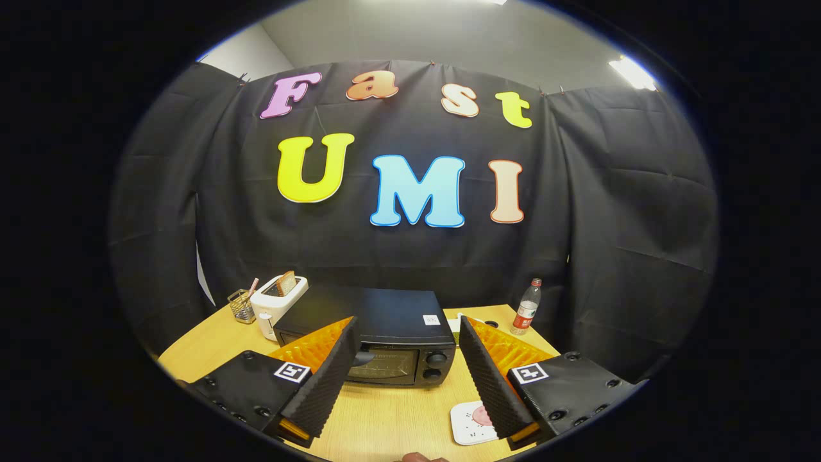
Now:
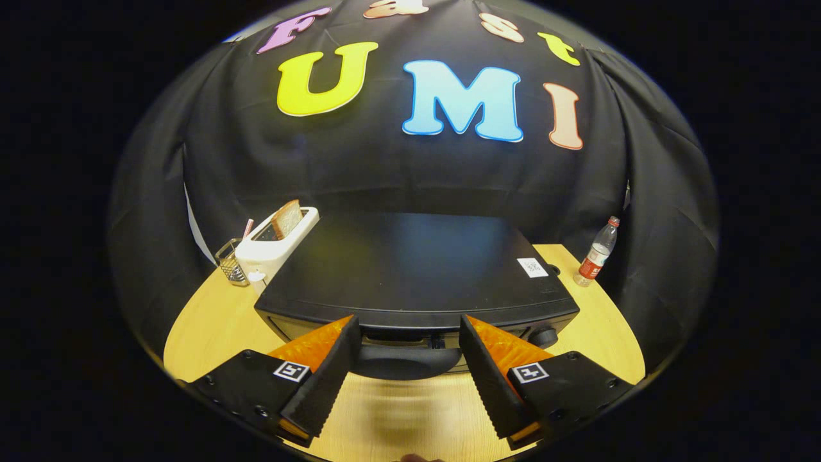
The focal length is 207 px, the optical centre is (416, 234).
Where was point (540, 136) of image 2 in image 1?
[482, 216]
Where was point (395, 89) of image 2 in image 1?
[366, 183]
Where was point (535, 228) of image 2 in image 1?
[482, 293]
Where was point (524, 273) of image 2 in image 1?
[422, 325]
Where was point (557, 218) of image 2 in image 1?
[503, 282]
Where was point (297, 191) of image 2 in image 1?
[292, 262]
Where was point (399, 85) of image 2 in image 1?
[369, 179]
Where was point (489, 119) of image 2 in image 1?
[436, 210]
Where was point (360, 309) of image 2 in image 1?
hidden
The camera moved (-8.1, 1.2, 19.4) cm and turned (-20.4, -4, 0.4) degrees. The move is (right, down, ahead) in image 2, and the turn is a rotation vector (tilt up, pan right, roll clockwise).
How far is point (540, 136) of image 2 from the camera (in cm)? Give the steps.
In image 1: (482, 216)
Lens distortion: too large to triangulate
Depth ≈ 48.7 cm
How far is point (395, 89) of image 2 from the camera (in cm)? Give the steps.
In image 1: (366, 183)
Lens distortion: too large to triangulate
Depth ≈ 41.1 cm
